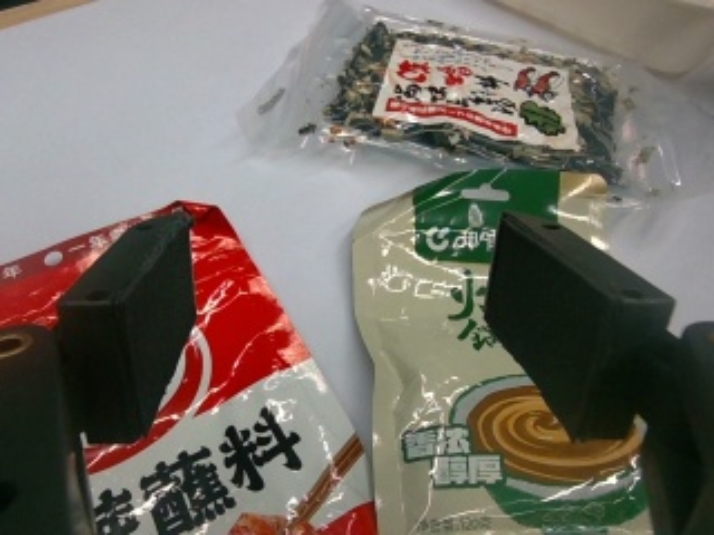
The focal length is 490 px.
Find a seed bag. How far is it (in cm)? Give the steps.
Location: (451, 94)
Edges: (277, 71), (710, 135)
Span in the image = √((710 − 277)² + (135 − 71)²) = 438 px
True span ≈ 27.1 cm
Distance = focal length × true span / span in the image = 490 × 27.1 / 438 = 30.3 cm
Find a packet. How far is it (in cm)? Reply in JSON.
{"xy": [480, 467], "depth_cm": 16.2}
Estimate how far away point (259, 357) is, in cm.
19.5
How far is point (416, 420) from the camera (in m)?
0.175
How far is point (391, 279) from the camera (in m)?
0.226
